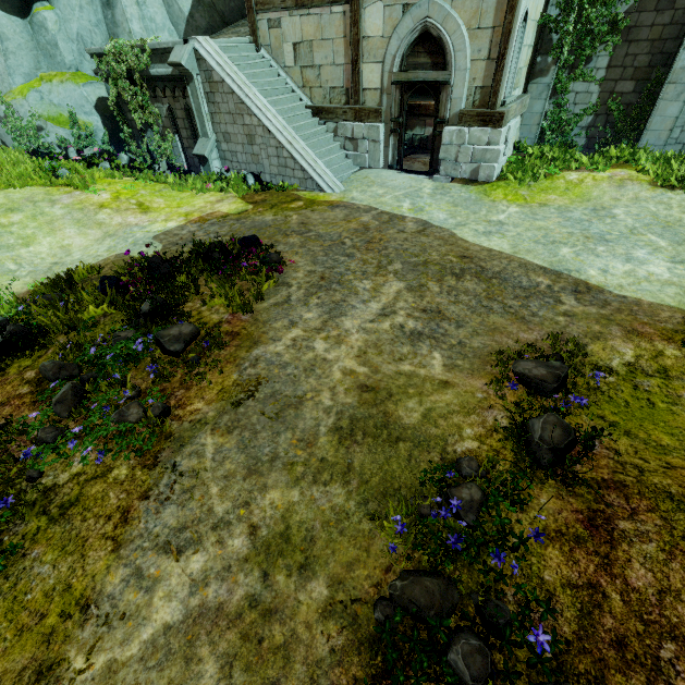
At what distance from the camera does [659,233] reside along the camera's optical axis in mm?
7700

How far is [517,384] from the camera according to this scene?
14.1 ft

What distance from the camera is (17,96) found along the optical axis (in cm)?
1416

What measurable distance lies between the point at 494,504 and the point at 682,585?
1.29 meters

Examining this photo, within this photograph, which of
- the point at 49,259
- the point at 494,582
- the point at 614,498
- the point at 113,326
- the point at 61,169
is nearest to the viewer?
the point at 494,582

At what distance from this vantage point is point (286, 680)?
96.8 inches

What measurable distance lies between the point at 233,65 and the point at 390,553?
524 inches

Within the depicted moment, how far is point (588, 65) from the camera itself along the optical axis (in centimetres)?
1125

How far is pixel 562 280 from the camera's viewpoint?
21.4ft

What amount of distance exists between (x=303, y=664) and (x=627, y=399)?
14.6ft

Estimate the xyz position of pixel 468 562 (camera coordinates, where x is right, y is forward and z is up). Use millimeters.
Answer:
(1068, 2940, -1862)

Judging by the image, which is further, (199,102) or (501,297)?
(199,102)

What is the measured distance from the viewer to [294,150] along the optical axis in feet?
35.1

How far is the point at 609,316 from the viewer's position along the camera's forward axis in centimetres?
565

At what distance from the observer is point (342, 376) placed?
474 cm

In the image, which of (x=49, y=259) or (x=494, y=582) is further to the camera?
(x=49, y=259)

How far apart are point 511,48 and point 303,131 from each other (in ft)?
20.2

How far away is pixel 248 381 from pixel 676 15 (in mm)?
15353

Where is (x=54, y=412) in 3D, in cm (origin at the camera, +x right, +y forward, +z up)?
(-357, 432, -87)

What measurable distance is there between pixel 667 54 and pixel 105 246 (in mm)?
16649

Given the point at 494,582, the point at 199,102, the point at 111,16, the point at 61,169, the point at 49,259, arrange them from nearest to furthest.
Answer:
the point at 494,582 → the point at 49,259 → the point at 61,169 → the point at 199,102 → the point at 111,16

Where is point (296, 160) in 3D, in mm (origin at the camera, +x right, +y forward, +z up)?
(-1516, 11575, 6021)

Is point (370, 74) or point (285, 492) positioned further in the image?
point (370, 74)
